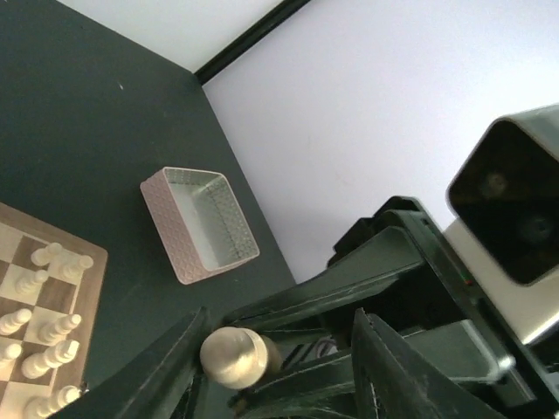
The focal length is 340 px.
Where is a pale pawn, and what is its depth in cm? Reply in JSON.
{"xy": [61, 353], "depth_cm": 25.2}
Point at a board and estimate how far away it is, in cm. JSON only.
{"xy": [63, 296], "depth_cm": 32.0}
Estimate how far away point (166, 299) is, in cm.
45.7
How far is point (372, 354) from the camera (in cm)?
7.5
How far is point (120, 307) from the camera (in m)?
0.393
